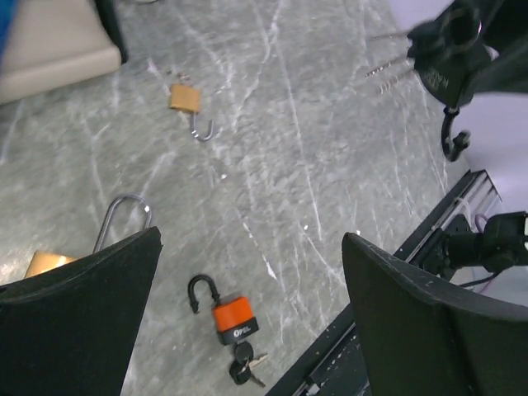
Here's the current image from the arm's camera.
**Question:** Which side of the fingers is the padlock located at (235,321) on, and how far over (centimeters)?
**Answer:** Left 2.6 centimeters

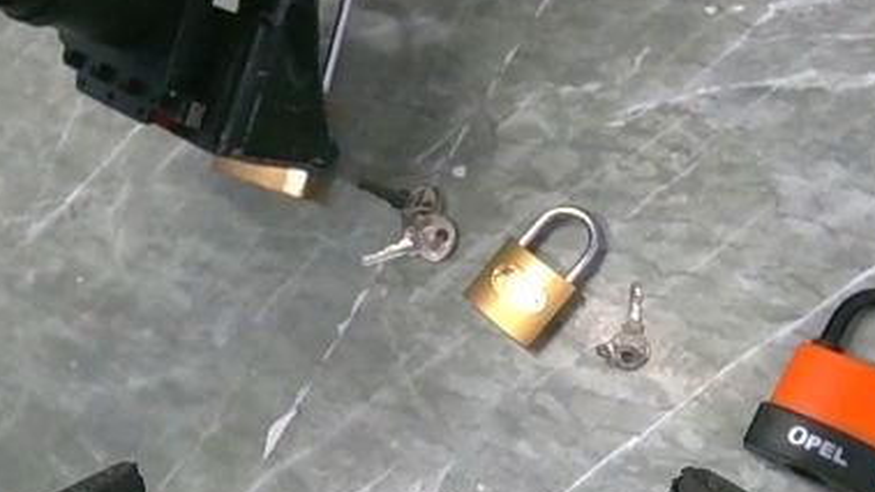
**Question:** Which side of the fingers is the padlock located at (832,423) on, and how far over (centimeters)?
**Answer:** Right 13.4 centimeters

